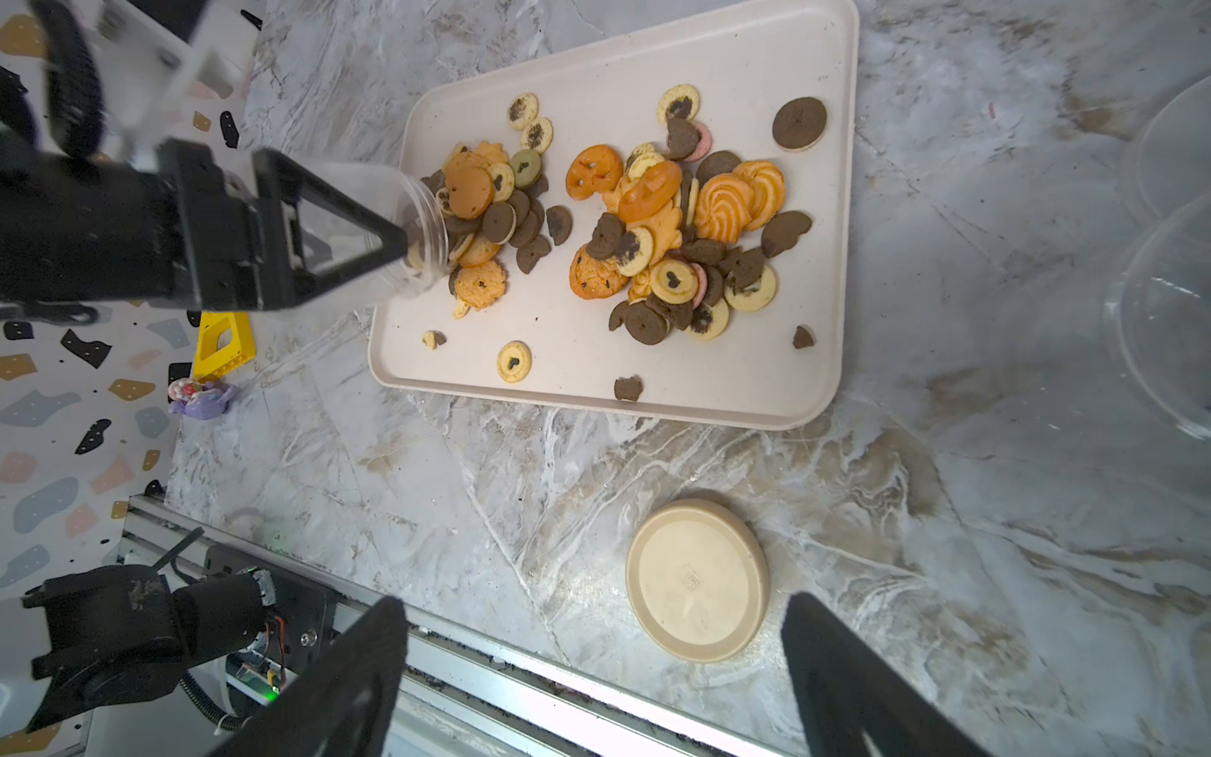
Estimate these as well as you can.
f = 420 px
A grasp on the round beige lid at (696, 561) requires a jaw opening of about 84 mm.
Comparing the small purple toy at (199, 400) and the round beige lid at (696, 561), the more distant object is the small purple toy.
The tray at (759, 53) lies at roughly 289 mm from the camera.
